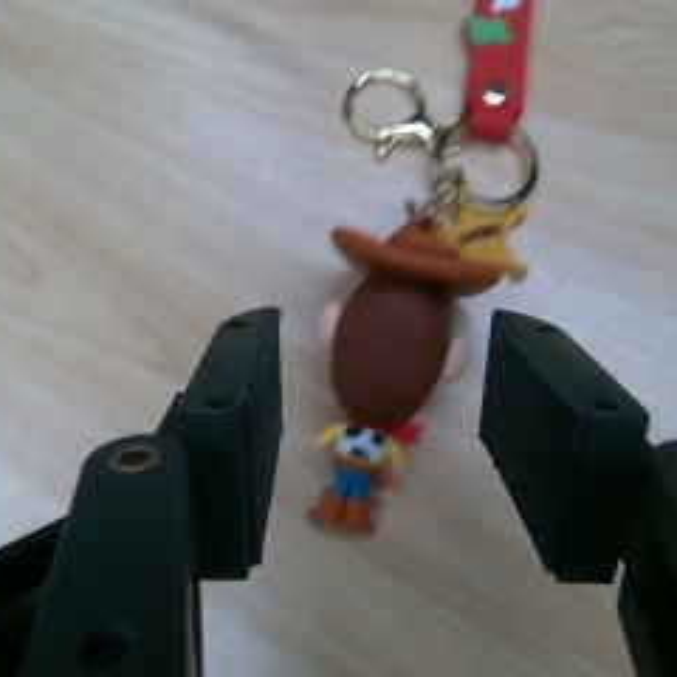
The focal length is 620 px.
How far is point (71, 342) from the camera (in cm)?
16.0
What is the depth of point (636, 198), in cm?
17.1
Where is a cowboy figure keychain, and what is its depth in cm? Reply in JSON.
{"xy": [387, 370], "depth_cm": 13.6}
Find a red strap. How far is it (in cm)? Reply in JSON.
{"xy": [497, 57], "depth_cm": 18.1}
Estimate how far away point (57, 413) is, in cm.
15.5
